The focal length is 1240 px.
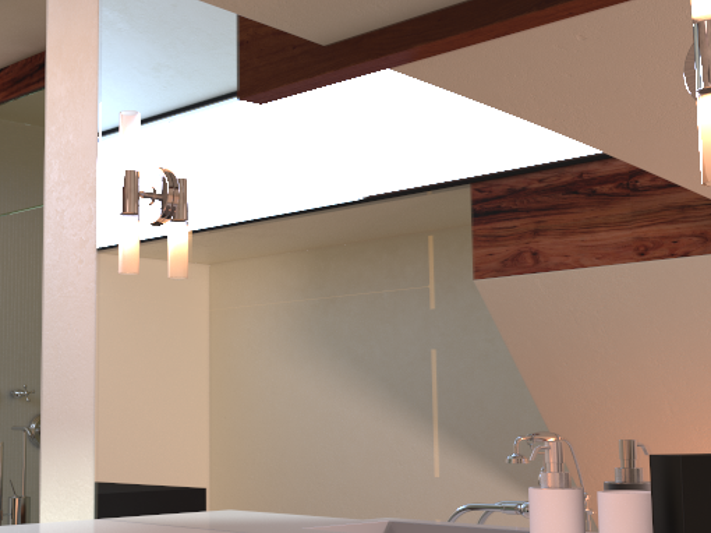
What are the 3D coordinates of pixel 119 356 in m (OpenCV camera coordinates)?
(-0.49, 0.19, 2.54)

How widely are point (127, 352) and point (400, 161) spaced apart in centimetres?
80

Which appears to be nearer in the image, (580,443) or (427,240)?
(580,443)

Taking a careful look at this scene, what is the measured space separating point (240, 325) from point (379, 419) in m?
0.39

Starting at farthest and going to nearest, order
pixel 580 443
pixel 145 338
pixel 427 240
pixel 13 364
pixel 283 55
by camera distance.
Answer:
1. pixel 13 364
2. pixel 145 338
3. pixel 283 55
4. pixel 427 240
5. pixel 580 443

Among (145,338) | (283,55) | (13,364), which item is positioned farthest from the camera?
(13,364)

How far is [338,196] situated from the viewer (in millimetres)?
2144

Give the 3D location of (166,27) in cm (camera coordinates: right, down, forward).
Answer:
(-39, -49, 254)

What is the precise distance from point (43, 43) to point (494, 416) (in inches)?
134

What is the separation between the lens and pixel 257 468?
222 cm

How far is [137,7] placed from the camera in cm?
262

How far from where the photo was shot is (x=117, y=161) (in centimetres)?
261

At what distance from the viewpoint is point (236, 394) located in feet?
7.47

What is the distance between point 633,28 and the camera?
178 centimetres

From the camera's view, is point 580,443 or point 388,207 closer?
point 580,443

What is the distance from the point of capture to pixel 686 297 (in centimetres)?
168

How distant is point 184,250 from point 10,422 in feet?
8.63

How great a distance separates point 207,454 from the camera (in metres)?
2.32

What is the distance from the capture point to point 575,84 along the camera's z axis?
184 cm

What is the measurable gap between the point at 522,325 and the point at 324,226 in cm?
46

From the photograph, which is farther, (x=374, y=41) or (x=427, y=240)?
(x=374, y=41)

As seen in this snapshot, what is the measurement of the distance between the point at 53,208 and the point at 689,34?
5.15 feet

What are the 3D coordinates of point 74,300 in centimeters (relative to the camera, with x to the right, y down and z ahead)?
(-62, 8, 269)
